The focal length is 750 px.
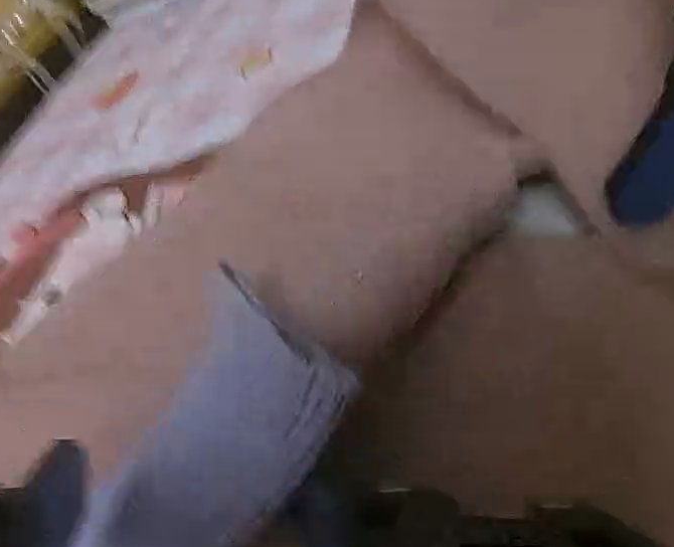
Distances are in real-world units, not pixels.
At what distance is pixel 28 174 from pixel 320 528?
426mm

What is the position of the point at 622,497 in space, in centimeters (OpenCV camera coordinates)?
(5.7, 4.2, 13.5)

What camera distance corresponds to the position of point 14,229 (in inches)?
16.05

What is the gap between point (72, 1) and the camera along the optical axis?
1.923 feet

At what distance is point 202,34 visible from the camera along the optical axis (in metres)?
0.448

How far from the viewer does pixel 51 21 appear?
576 millimetres

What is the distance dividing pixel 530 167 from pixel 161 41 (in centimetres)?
36.4

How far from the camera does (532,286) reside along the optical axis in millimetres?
181

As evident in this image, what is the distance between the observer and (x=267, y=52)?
379 millimetres

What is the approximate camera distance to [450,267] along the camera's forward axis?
19.2cm

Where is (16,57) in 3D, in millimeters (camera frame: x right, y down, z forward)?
(-254, -178, 551)

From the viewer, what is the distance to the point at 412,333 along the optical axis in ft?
0.625

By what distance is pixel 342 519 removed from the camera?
0.314 ft

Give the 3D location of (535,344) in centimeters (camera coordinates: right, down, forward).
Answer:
(4.6, 1.6, 16.7)

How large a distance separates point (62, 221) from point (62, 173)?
62 mm
